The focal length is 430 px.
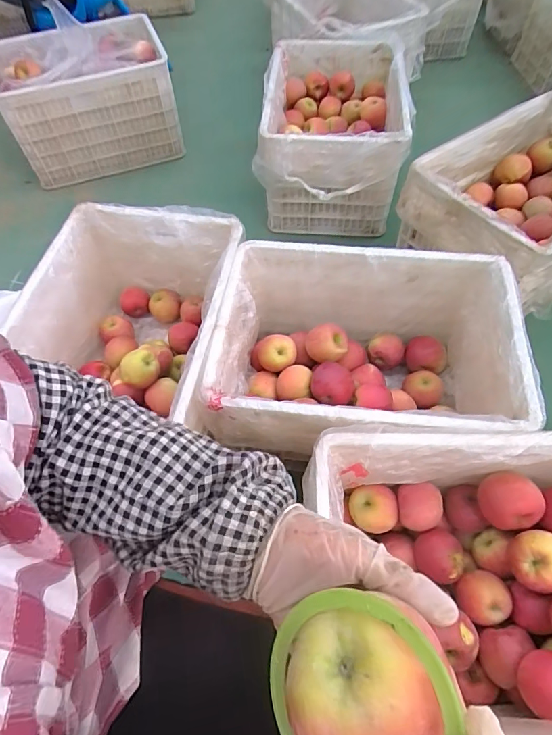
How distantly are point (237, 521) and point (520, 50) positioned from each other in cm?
208.8

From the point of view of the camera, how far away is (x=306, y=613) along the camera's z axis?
221mm

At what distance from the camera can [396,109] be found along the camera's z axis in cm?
102.5

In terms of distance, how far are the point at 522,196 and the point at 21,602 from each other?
1.247 m

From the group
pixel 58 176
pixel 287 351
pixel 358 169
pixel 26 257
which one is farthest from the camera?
pixel 58 176

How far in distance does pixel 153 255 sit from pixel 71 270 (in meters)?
0.167

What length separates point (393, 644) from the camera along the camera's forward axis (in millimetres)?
196

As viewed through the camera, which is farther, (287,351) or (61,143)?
(61,143)

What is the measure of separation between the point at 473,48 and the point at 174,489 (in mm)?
2239

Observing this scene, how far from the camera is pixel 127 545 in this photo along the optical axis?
31.0 centimetres

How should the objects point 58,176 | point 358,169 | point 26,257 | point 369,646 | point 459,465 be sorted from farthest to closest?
point 58,176 → point 26,257 → point 358,169 → point 459,465 → point 369,646

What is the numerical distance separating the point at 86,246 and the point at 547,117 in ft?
3.666

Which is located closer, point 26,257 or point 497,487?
point 497,487

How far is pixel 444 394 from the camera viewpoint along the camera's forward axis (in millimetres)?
864

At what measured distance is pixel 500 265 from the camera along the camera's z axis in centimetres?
74.2

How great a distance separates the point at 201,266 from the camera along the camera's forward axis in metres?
0.901

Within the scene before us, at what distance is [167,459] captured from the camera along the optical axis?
0.960 ft

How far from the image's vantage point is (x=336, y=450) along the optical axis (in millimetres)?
590

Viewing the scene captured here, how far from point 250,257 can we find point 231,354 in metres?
0.213

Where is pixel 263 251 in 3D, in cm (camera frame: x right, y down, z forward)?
(-2.4, -21.9, 81.0)

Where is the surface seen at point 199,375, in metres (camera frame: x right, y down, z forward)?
(-0.116, 0.012, 0.649)

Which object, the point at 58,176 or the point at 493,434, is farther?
the point at 58,176

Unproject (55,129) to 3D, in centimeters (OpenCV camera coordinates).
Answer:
(-64.9, -70.1, 125.8)
